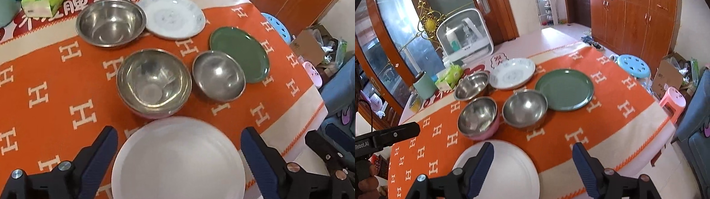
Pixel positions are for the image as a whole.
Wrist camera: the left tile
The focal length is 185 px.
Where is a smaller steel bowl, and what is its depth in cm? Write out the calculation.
Location: (219, 75)
Edges: (197, 56), (238, 96)
Apparent size = sqrt((238 - 197)^2 + (96 - 56)^2) = 57 px
Physical size: about 11.0 cm
Distance from the camera = focal length * physical size / apparent size = 185 * 11.0 / 57 = 35.7 cm
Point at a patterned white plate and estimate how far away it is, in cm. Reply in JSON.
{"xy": [172, 16], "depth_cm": 46.7}
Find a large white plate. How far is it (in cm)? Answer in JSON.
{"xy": [178, 180], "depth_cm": 27.7}
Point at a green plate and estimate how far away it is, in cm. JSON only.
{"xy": [240, 54], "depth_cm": 45.5}
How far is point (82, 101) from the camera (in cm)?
30.6
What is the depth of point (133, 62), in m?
0.30
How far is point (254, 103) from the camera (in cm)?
39.7
